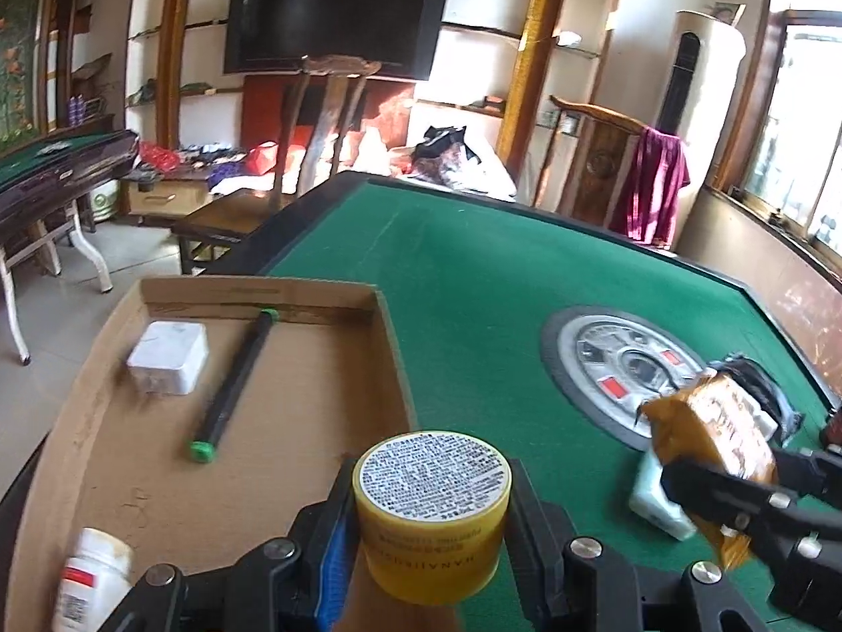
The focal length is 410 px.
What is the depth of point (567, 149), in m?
1.851
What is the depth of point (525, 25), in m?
1.530
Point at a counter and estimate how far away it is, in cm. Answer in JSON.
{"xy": [501, 261], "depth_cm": 49.6}
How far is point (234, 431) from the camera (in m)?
0.224
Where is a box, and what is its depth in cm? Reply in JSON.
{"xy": [362, 370], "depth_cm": 29.1}
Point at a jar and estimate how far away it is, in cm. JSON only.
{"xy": [431, 508], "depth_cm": 9.0}
